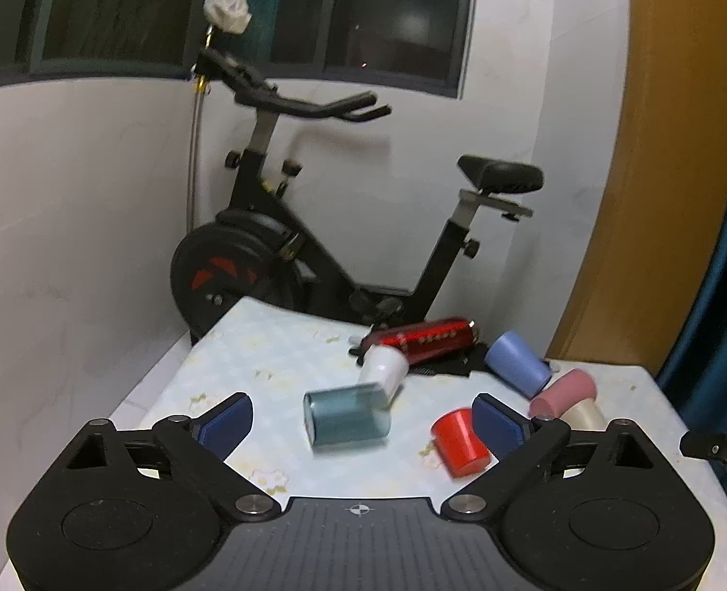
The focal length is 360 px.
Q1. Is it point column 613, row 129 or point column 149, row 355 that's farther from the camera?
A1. That would be point column 149, row 355.

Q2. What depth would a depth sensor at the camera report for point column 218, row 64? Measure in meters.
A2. Roughly 0.699 metres.

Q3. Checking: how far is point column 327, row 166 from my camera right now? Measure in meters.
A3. About 1.164 metres.

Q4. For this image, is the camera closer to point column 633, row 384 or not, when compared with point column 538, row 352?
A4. yes

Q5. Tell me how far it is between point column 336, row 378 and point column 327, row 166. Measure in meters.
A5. It comes to 0.856 metres.

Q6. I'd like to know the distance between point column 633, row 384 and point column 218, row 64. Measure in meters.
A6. Estimated: 1.187 metres.

